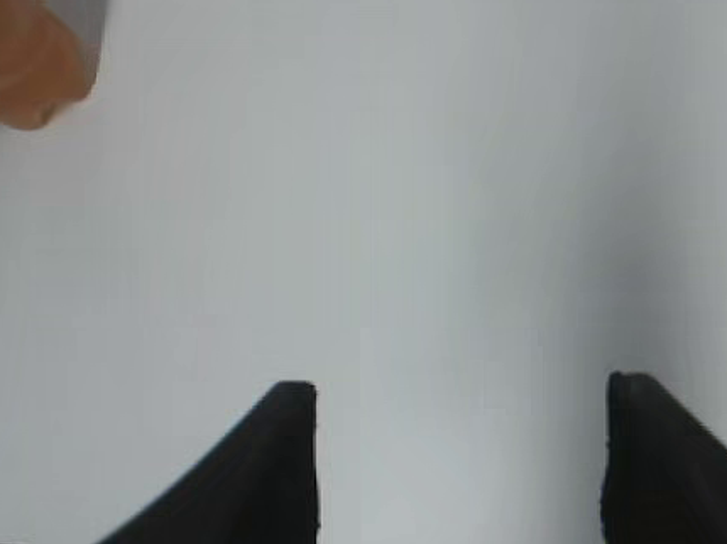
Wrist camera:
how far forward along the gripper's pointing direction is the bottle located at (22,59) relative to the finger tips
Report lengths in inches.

11.2 in

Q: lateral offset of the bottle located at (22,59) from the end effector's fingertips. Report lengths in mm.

Left: 192 mm

